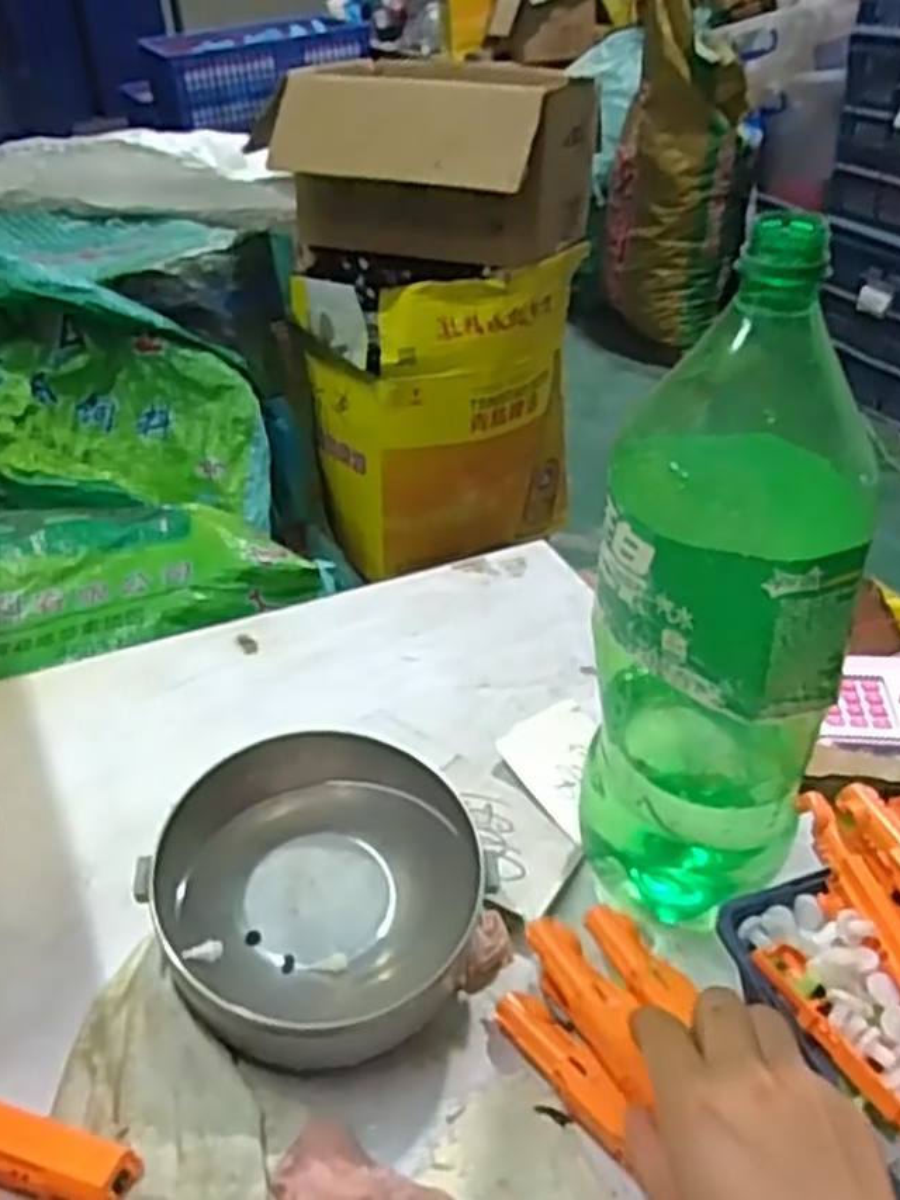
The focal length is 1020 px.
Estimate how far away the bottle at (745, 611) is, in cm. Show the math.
Endpoints: (777, 210), (687, 926)
True span ≈ 31.6 cm
Span in the image = √((777 − 687)² + (926 − 210)²) = 722 px
Distance from the camera = focal length × true span ÷ span in the image = 1020 × 31.6 ÷ 722 = 44.6 cm
